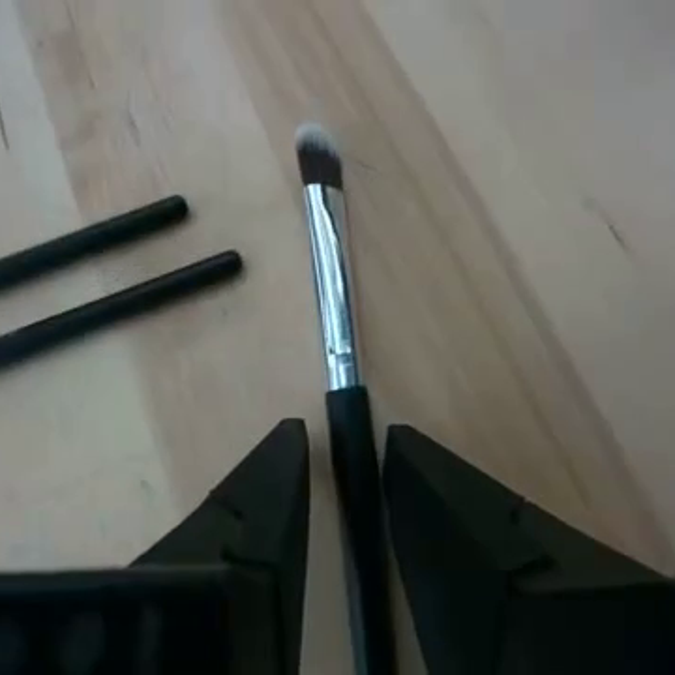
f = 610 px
The lateral move that lines the hand up with the slim dark makeup brush located at column 329, row 263 is 0.2 inches to the left.
The axial distance from the jaws to the slim dark makeup brush located at column 329, row 263 is 0.8 inches.
In the gripper's camera frame, the direction toward the slim dark makeup brush located at column 329, row 263 is up.
